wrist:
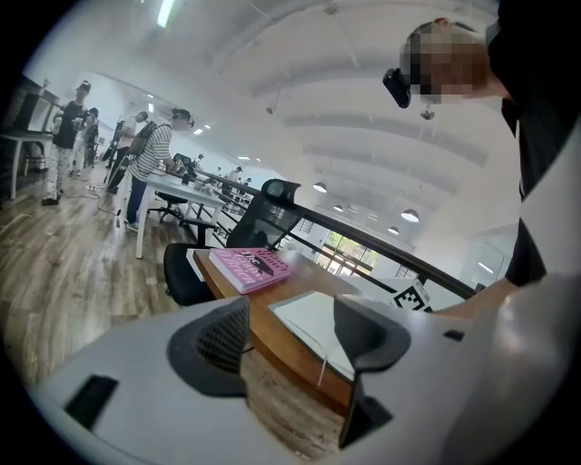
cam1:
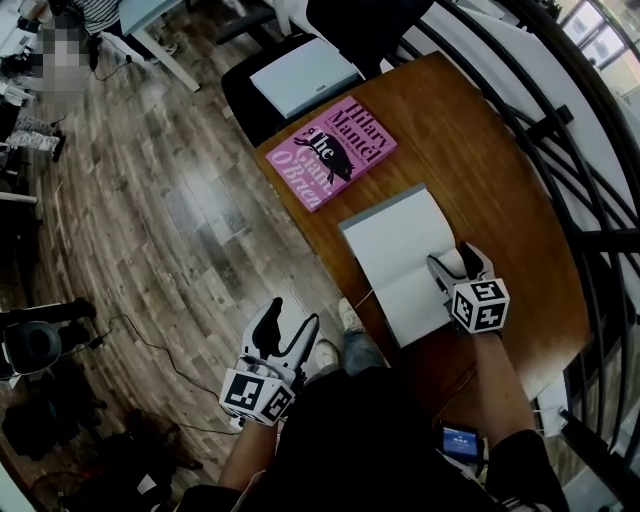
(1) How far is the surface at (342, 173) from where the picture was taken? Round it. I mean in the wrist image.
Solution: Approximately 5.0 metres.
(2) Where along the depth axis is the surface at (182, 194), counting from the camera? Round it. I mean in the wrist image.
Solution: It's roughly 1.0 metres from the lens.
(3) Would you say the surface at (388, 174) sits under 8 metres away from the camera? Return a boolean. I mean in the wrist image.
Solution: true
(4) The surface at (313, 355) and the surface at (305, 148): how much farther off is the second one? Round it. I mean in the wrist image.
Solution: By about 4.6 metres.
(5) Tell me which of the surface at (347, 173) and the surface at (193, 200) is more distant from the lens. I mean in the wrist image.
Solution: The surface at (347, 173) is farther.
